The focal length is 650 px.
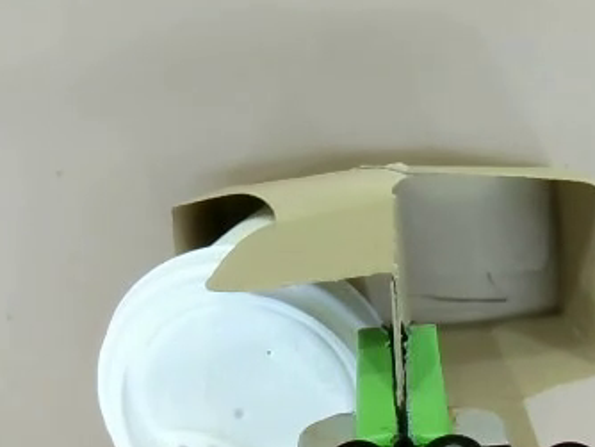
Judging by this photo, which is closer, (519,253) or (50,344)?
(519,253)

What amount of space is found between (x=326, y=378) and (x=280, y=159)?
0.546 ft

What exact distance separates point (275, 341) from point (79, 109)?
8.60 inches

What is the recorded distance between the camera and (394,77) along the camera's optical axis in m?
0.334

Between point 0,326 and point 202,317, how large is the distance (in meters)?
0.235

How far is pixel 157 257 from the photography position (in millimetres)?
361

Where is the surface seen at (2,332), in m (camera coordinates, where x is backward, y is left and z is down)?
(-0.380, 0.189, 0.069)

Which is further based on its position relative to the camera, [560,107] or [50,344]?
[50,344]

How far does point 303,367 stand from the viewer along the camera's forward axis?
0.204m

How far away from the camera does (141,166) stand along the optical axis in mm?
356

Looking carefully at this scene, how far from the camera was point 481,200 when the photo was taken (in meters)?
0.336

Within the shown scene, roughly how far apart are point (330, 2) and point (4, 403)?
0.321 metres

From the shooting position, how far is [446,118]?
33.4 cm

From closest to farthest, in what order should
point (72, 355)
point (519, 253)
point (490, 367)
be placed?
point (490, 367) → point (519, 253) → point (72, 355)

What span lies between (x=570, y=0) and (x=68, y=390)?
375 millimetres

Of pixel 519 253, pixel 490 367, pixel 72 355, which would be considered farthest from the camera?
pixel 72 355

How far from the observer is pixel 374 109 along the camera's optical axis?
0.337 meters

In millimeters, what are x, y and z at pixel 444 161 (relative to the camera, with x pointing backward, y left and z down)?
(-336, -78, -33)

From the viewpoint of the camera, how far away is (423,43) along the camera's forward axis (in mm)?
330

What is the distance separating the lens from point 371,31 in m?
0.332

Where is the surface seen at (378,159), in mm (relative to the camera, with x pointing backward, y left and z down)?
(-340, -43, -34)

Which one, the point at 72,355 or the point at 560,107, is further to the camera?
the point at 72,355

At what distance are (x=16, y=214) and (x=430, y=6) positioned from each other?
268 mm
